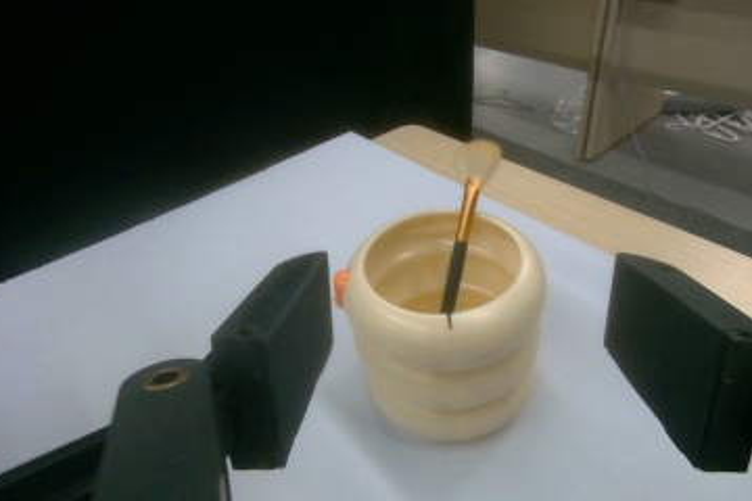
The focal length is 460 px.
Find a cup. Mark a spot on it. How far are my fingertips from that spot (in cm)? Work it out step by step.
Where the fingertips would meet: pixel (463, 276), depth ≈ 11.2 cm
Cup: pixel (452, 335), depth ≈ 19.6 cm
Forward = object depth - fingertip depth = 19.6 - 11.2 = 8.4 cm
Right of the fingertips ≈ 0.2 cm
Down from the fingertips ≈ 3.0 cm
Straight-line distance = sqrt(forward^2 + right^2 + down^2) = sqrt(8.4^2 + 0.2^2 + 3.0^2) = 8.9 cm
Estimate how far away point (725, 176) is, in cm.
171.8
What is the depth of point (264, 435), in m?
0.070
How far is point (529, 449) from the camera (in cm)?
25.1
